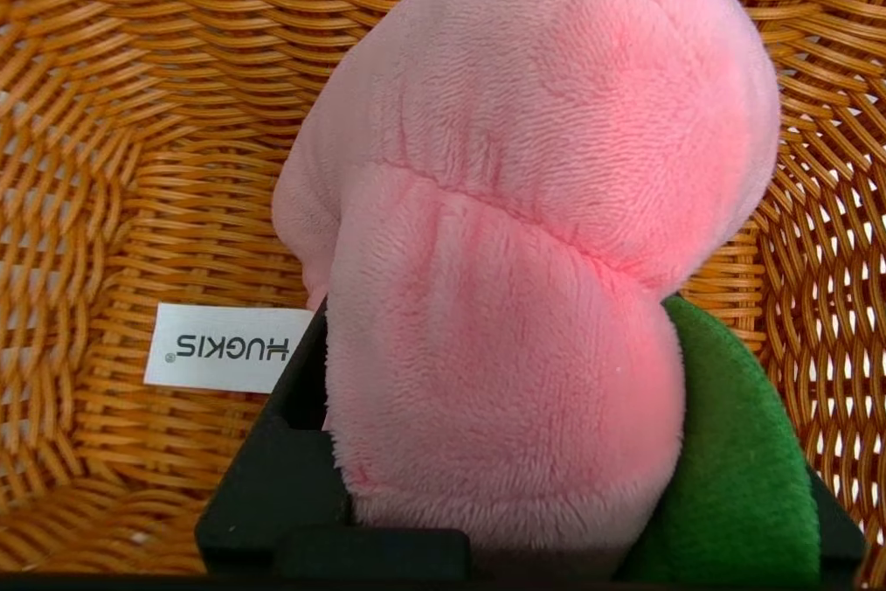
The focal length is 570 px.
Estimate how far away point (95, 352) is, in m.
0.19
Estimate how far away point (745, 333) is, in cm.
19.7
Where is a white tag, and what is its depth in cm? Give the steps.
Position in the image: (224, 347)
Edge pixels: (224, 391), (230, 307)
Size in pixels = sqrt((230 - 224)**2 + (391 - 307)**2) = 84 px
True size ~ 2.8 cm
Distance from the camera = focal length * true size / size in pixels = 570 * 2.8 / 84 = 19.0 cm
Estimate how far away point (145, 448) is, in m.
0.18
